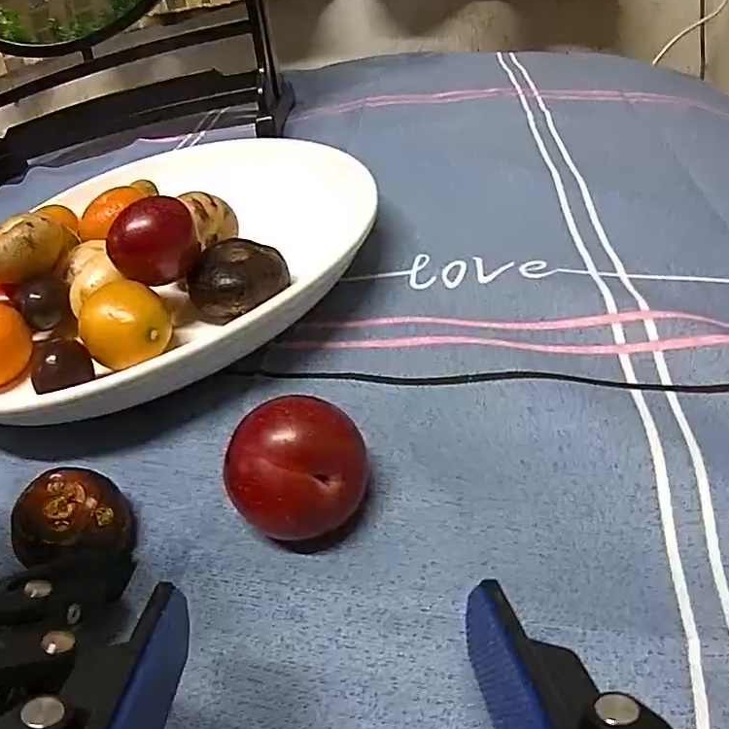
In the real scene, the dark brown mangosteen at (72, 516) and the red plum at (295, 466) are separated by 7.6 cm, point to point.
The white plate at (329, 218) sits 28.4 cm from the camera.
The span of the red plum at (295, 466) from edge to edge is 4.2 cm.
The real-world distance between the black stand at (86, 4) and the white plate at (329, 218) is approximately 38.9 cm.
Seen from the camera, the red plum at (295, 466) lies at a depth of 15.8 cm.
